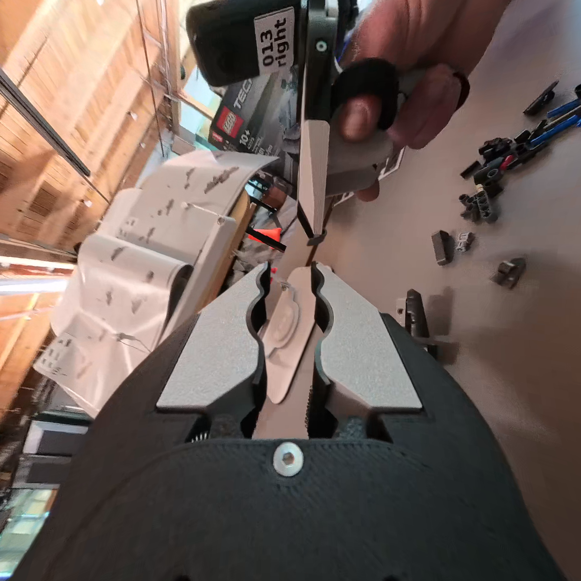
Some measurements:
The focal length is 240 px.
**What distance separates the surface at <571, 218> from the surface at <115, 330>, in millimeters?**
Close to 476 mm.

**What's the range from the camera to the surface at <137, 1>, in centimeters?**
About 349.0 cm from the camera.

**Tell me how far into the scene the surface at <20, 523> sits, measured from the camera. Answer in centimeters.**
The camera is 463.9 cm from the surface at <20, 523>.

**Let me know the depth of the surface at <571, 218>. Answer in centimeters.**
15.3 cm.

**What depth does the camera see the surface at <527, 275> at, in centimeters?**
The depth is 16.0 cm.

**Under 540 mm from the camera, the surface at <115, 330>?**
yes

